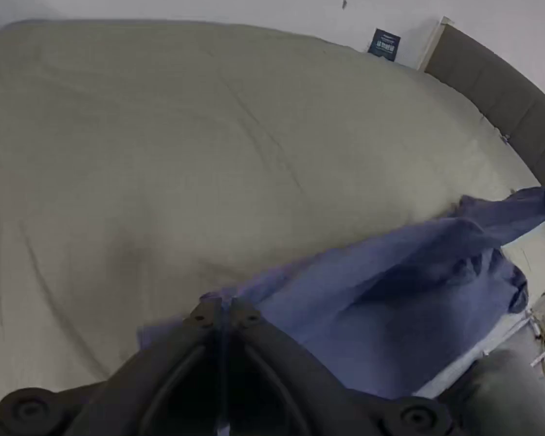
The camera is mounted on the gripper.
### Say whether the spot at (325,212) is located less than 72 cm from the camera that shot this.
yes

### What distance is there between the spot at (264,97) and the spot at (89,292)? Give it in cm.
45.2

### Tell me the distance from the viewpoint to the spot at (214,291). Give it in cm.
25.3

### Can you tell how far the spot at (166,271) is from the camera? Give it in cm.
25.3

